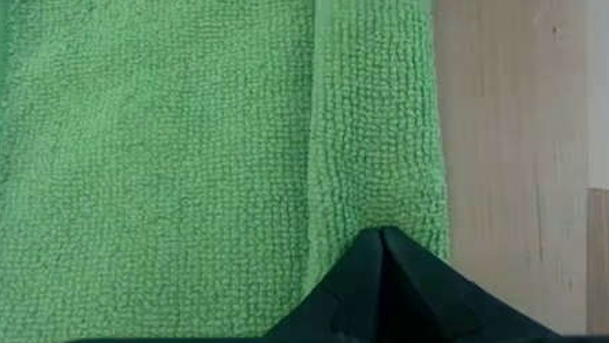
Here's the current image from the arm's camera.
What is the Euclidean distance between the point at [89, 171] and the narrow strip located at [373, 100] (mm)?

74 millimetres

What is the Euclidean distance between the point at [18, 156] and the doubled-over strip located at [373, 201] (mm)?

96 millimetres

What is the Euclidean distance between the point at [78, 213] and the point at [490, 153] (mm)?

106 millimetres

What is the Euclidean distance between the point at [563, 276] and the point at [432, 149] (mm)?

45 millimetres

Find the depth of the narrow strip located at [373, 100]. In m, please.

0.101 metres

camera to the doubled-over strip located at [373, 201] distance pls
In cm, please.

9.7 centimetres

